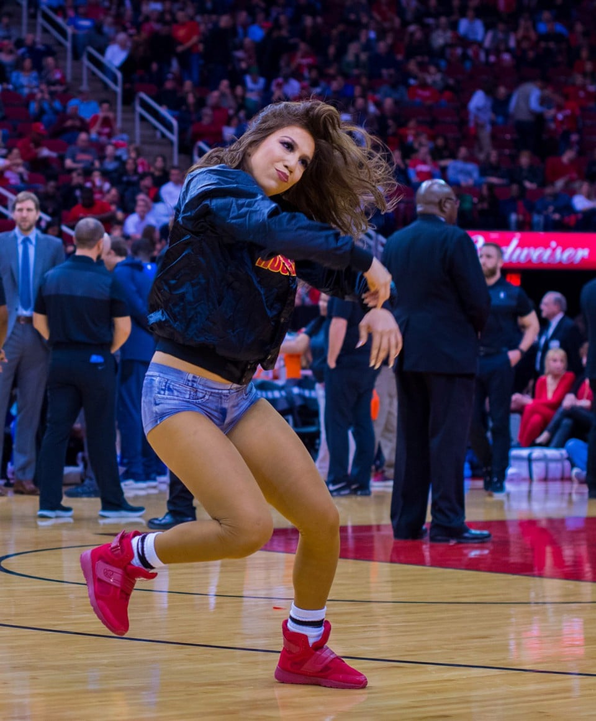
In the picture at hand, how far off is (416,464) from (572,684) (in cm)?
339

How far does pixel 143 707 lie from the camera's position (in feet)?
9.70

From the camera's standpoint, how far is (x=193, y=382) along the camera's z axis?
10.6 feet

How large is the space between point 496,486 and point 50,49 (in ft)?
34.5

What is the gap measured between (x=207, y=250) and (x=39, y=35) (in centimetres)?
1583

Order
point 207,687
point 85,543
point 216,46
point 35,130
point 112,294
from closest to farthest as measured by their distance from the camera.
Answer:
point 207,687 → point 85,543 → point 112,294 → point 35,130 → point 216,46

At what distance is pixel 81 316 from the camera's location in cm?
738

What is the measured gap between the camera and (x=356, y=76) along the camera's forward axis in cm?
1958

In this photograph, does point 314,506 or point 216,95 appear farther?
point 216,95

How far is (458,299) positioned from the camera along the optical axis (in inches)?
254

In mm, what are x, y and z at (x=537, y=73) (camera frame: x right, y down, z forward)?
(4182, -5023, 20844)

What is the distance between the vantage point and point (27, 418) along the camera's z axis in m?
8.98

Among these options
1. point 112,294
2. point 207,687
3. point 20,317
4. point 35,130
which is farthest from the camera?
point 35,130

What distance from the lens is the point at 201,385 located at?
3.24 meters

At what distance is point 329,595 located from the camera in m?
4.84

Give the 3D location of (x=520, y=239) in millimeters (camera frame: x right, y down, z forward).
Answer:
(3067, -1668, 16438)

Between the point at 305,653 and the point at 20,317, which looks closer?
the point at 305,653

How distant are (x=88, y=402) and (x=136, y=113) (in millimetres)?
10800

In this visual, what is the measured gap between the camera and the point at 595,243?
54.2 ft

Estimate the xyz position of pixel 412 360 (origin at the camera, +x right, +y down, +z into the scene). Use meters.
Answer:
(0.61, 0.00, 6.38)

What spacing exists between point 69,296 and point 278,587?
3040 mm

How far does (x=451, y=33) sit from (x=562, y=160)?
3924 mm

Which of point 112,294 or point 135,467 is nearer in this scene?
point 112,294
